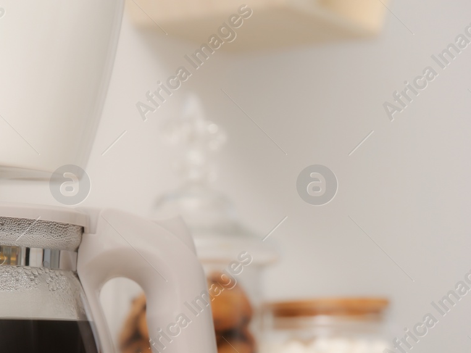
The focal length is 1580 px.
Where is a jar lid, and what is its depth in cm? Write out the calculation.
Location: (329, 307)
Edges: (266, 308), (389, 305)
Span in pixels = √((389 - 266)² + (308 - 305)²) = 123 px
Physical span ≈ 8.3 cm
Distance from the camera = focal length · physical span / span in pixels = 1580 · 8.3 / 123 = 106.6 cm
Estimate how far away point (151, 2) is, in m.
1.116
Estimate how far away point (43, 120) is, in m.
0.804
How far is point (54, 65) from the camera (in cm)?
80.1
